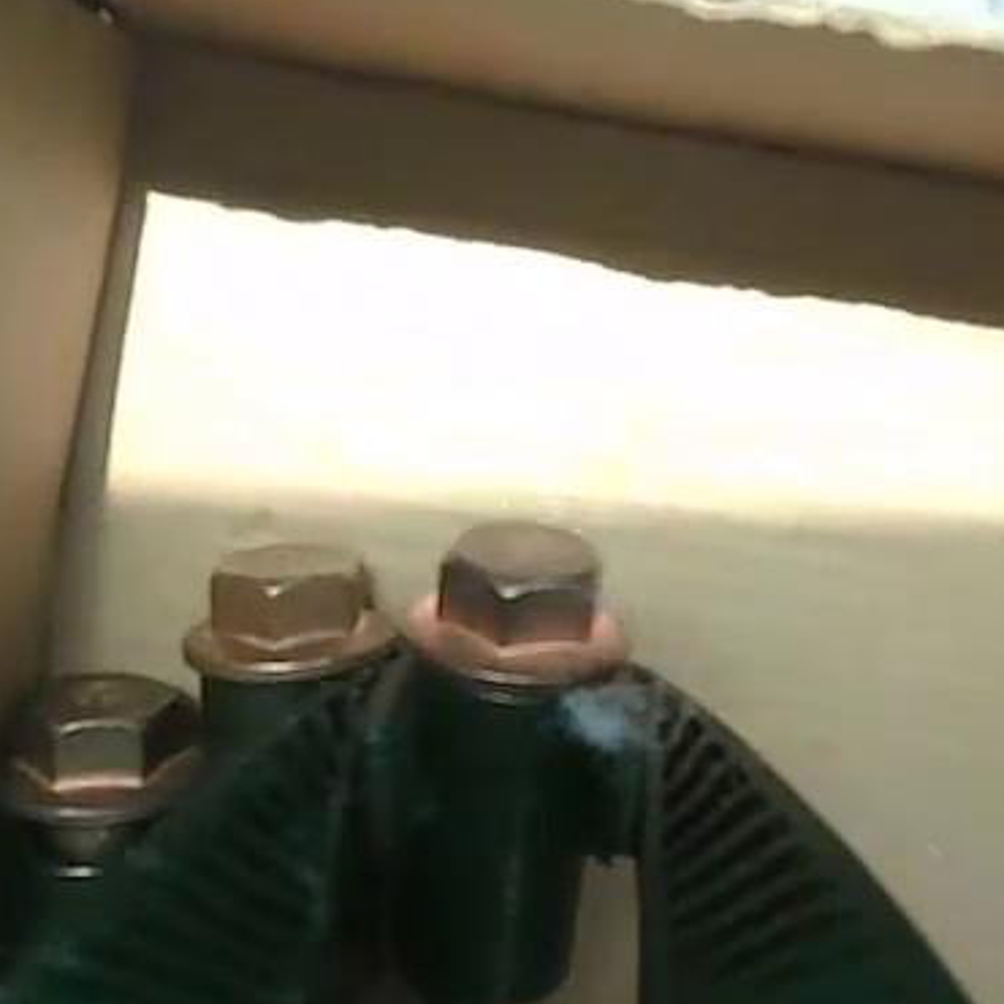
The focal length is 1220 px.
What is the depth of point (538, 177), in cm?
13.1
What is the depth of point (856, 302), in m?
0.134
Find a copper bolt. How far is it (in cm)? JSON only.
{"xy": [294, 614], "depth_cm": 11.5}
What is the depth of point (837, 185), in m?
0.133
